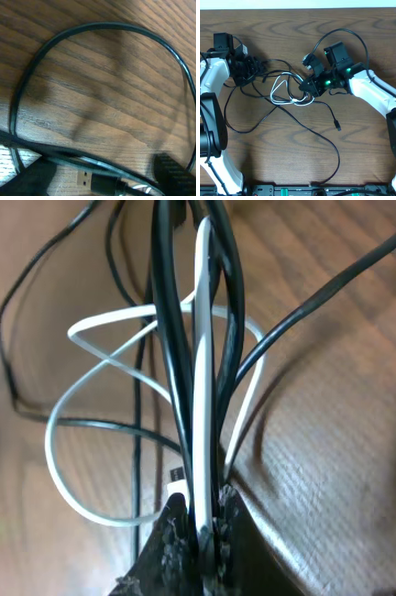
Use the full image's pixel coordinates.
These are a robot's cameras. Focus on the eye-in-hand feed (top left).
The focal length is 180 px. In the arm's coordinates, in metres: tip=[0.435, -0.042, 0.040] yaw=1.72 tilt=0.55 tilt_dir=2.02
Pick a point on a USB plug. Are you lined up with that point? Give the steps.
USB plug: pixel (88, 178)
Where the gripper would land: (73, 126)
Error right in the picture ≈ 0.003 m
Error up in the picture ≈ -0.035 m
Picture right, in the arm's axes = (cos(yaw), sin(yaw)) = (cos(1.72), sin(1.72)) = (-0.149, 0.989)
Picture up, in the arm's axes = (-sin(yaw), cos(yaw)) = (-0.989, -0.149)
Move = error right × picture right + error up × picture up = 0.003 × (-0.149, 0.989) + (-0.035) × (-0.989, -0.149) = (0.034, 0.008) m
Goal = tip + move = (0.435, -0.042) + (0.034, 0.008) = (0.469, -0.034) m
Length of the move = √(0.034² + 0.008²) = 0.035 m
Lined up (within 0.02 m)? 0.035 ≥ 0.02, so no
